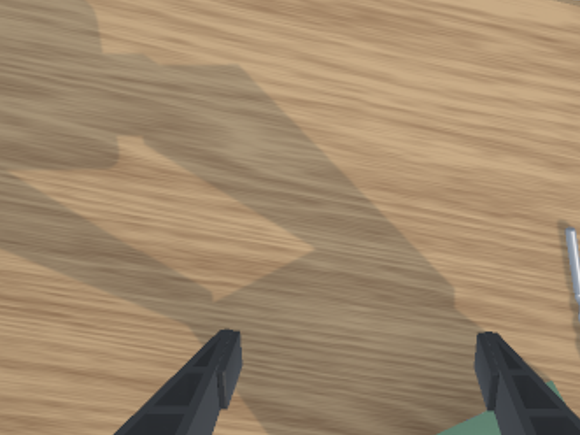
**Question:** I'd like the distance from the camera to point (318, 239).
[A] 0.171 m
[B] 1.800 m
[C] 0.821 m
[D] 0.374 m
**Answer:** [A]

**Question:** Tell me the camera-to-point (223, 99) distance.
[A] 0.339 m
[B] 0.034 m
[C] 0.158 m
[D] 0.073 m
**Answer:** [C]

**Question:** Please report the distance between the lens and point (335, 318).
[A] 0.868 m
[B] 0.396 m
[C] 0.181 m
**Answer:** [C]

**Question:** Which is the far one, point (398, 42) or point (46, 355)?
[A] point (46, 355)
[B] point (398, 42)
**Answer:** [A]

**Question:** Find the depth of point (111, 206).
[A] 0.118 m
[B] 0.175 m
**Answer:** [B]

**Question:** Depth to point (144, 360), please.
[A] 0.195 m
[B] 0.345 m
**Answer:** [A]

